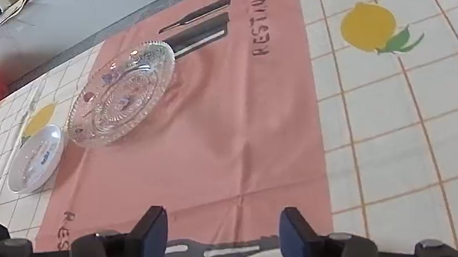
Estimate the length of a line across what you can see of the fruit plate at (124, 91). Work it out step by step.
True span: about 15.2 cm
Edges: (73, 141), (168, 46)
Span in the image = sqrt((168 - 73)^2 + (141 - 46)^2) = 134 px
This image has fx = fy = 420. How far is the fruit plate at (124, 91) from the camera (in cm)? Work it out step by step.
Distance from the camera = focal length * true span / span in the image = 420 * 15.2 / 134 = 47.6 cm
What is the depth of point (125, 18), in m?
1.71
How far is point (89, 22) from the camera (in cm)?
174.3
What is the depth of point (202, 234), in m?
0.29
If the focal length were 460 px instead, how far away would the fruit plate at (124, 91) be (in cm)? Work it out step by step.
Distance from the camera = focal length * true span / span in the image = 460 * 15.2 / 134 = 52.2 cm
